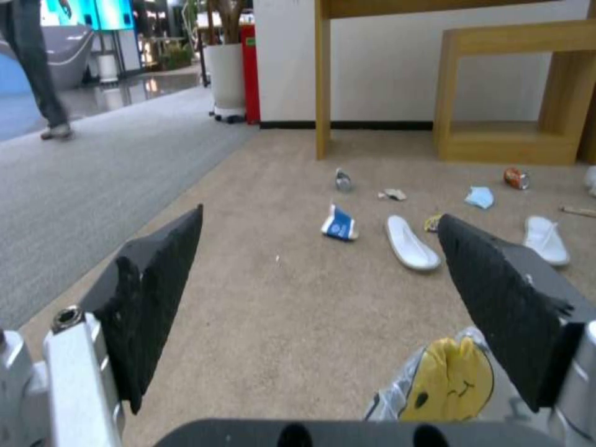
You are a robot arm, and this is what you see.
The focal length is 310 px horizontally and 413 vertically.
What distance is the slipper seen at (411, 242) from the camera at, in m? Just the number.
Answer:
0.921
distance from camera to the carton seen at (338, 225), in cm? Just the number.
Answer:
102.2
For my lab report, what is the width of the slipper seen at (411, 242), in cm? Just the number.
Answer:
9.2
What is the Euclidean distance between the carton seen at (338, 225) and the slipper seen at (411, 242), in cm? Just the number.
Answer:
23.4
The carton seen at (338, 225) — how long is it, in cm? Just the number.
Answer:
11.2
